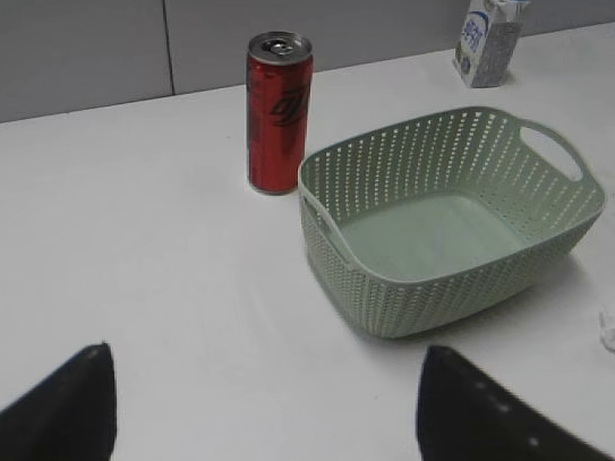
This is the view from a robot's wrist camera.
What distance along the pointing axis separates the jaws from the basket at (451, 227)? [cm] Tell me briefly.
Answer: 38.4 centimetres from the fingertips.
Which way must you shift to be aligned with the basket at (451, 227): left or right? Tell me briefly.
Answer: Confirmed: right.
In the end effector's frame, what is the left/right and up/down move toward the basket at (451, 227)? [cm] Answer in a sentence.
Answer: Move 17.5 centimetres to the right and 9.5 centimetres down.
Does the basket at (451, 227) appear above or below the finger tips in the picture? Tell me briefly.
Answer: The basket at (451, 227) appears above the finger tips in the picture.
